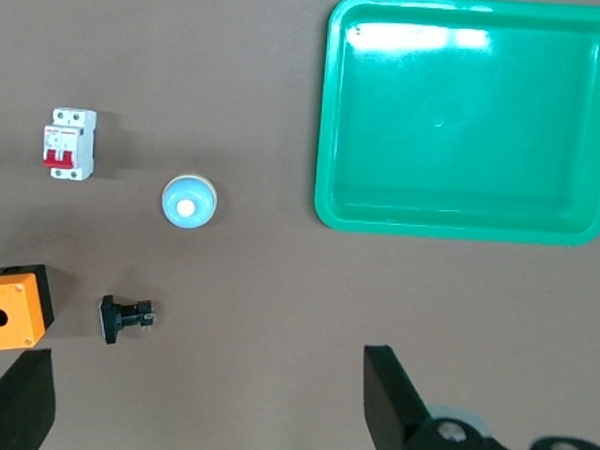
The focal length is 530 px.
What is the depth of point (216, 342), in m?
0.66
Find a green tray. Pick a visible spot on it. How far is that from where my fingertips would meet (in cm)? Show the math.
Where the fingertips would meet: pixel (208, 356), depth ≈ 16.4 cm
Green tray: pixel (475, 113), depth ≈ 60.5 cm
Ahead = object depth - fingertip depth = 60.5 - 16.4 = 44.1 cm
Right of the fingertips ≈ 27.8 cm
Down from the fingertips ≈ -11.8 cm
Straight-line distance = √(ahead² + right² + down²) = √(44.1² + 27.8² + (-11.8)²) = 53.4 cm
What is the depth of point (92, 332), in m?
0.67
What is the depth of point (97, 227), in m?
0.64
